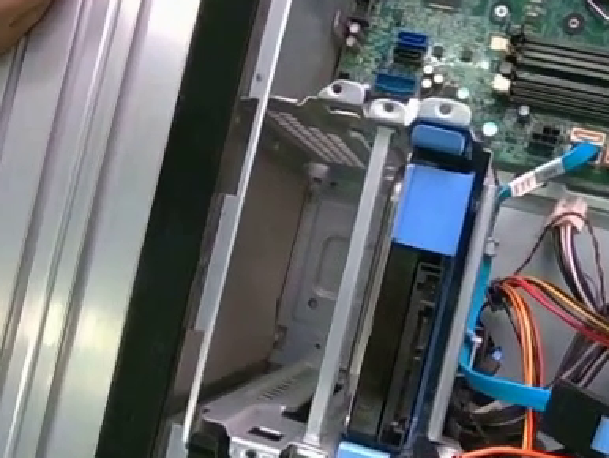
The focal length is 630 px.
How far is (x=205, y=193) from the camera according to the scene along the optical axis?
7.95 inches

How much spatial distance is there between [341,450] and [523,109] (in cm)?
20.9

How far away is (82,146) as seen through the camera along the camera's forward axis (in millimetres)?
417

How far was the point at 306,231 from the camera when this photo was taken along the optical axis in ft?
1.211

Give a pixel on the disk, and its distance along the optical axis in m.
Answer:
[437, 209], 0.199 m

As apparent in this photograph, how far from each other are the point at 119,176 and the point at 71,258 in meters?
0.060

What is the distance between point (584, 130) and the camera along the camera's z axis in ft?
1.027

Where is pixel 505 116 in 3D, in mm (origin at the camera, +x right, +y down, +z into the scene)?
(109, -61, 332)

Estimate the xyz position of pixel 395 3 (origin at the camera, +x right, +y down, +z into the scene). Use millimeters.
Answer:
(52, -127, 353)

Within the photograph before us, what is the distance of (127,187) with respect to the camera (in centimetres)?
40.7

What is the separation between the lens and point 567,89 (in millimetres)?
320

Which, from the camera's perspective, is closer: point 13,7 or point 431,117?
point 431,117

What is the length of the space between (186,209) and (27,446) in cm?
29.0

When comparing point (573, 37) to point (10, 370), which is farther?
point (10, 370)

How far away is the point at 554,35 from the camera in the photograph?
0.328 metres

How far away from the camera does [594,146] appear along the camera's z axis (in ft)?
0.932

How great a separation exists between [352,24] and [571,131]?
133 millimetres

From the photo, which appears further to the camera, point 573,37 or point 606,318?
point 573,37
